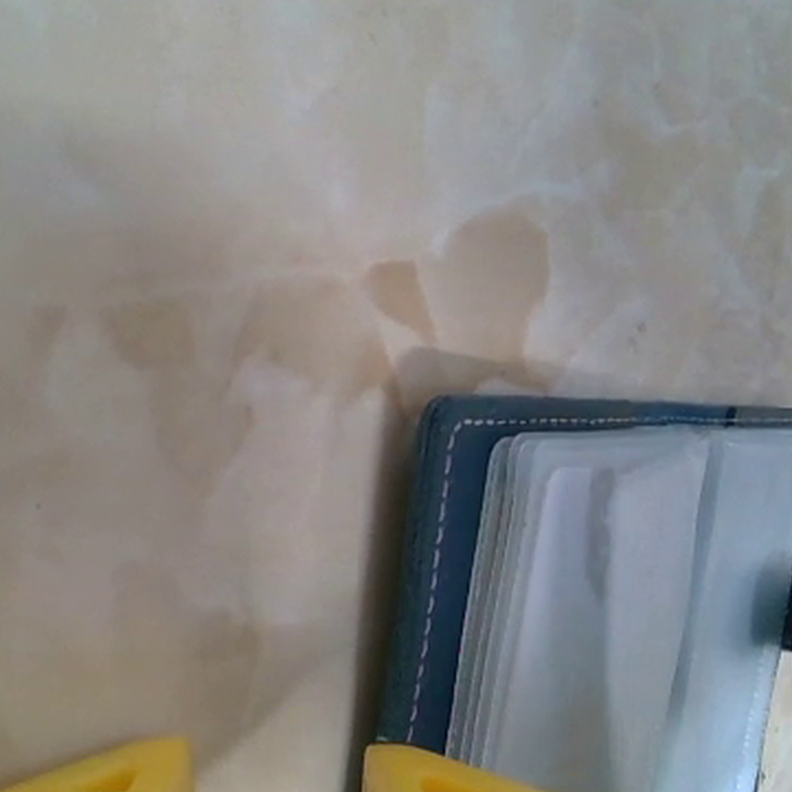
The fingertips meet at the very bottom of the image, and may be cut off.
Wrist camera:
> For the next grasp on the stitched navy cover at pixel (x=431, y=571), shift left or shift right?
Should be right.
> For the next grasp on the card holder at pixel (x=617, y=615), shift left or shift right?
Should be right.
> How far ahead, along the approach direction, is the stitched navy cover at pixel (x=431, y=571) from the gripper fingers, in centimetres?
About 2.5 cm, forward only.
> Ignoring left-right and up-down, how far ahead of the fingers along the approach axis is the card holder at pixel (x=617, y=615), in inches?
Something like 1.8 in.
